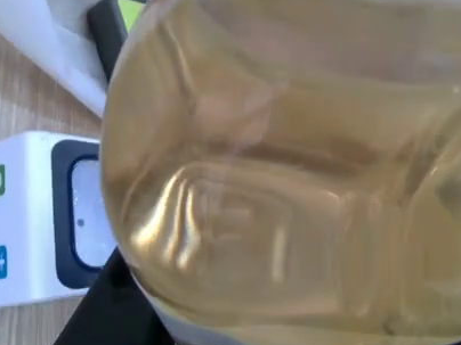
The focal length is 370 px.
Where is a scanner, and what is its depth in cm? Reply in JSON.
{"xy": [34, 231], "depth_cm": 18.8}
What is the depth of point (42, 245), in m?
0.19
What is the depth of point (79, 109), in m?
0.29
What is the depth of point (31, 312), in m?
0.23
